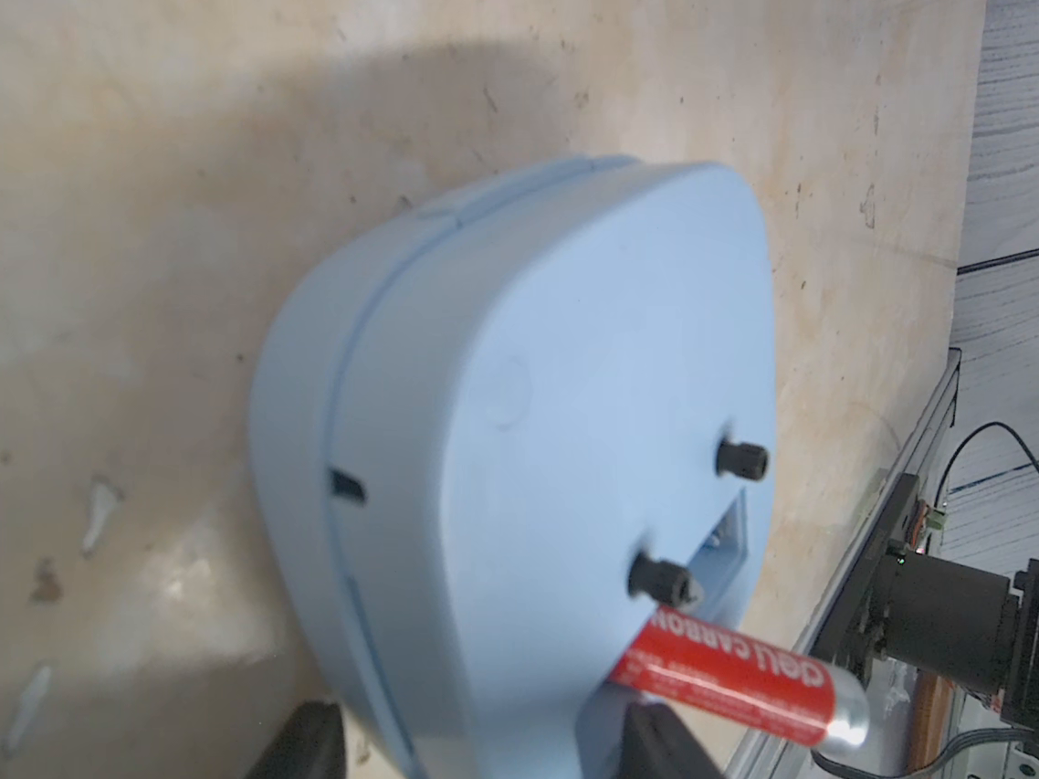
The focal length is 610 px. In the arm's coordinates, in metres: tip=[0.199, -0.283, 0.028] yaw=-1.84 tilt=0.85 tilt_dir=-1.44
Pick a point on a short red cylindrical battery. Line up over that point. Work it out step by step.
Short red cylindrical battery: at (732, 679)
Spot straight below the gripper: (460, 717)
Error right in the picture ≈ 0.023 m
Error up in the picture ≈ 0.010 m
Picture right, in the arm's axes = (cos(yaw), sin(yaw)) = (cos(-1.84), sin(-1.84)) = (-0.266, -0.964)
Picture up, in the arm's axes = (-sin(yaw), cos(yaw)) = (0.964, -0.266)
Move = error right · picture right + error up · picture up = 0.023 · (-0.266, -0.964) + 0.010 · (0.964, -0.266) = (0.004, -0.025) m
Goal = tip + move = (0.199, -0.283) + (0.004, -0.025) = (0.203, -0.308) m
Distance to move = √(0.004² + (-0.025)²) = 0.025 m
Lined up before moving (within 0.02 m)? 0.025 ≥ 0.02, so no
